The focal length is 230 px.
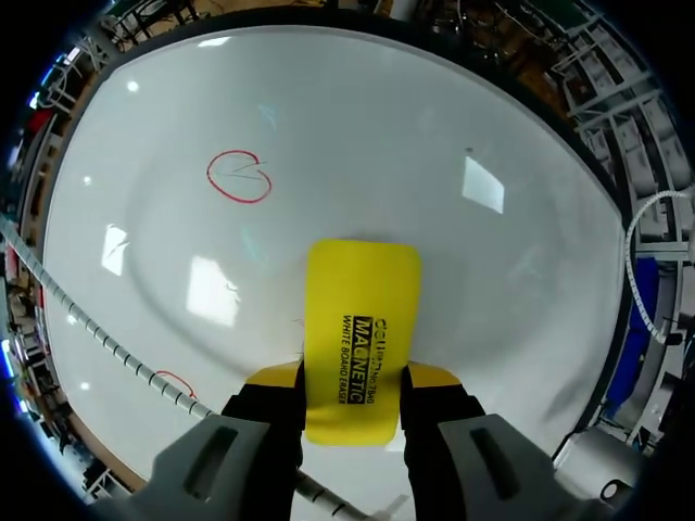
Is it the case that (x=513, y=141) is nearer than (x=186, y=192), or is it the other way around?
(x=186, y=192)

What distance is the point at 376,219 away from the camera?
123 millimetres

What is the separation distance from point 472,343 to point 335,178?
0.134 meters

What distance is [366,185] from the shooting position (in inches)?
4.82

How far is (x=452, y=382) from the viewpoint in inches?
2.97

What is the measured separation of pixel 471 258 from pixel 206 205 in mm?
165

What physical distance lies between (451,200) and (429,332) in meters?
0.081

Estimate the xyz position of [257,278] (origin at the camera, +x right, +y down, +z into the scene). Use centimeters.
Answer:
(-5.2, 0.7, 11.8)

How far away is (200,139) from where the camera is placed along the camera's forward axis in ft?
0.367

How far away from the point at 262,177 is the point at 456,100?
152mm

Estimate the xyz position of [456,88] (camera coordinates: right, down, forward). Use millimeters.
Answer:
(82, -142, 128)

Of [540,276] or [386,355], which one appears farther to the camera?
[540,276]

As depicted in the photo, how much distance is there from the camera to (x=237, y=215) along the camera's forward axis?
116mm

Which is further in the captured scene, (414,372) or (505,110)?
(505,110)

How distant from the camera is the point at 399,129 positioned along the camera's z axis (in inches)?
4.87

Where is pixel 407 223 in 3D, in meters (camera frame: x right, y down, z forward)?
(0.031, -0.024, 0.125)

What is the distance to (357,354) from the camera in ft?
0.285

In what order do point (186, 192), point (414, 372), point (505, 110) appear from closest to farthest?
point (414, 372) < point (186, 192) < point (505, 110)

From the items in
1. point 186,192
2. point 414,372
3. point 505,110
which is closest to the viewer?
point 414,372

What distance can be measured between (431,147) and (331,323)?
4.75 inches

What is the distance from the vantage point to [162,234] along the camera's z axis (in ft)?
0.363

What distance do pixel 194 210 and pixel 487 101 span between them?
235 mm

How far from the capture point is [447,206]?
0.416ft
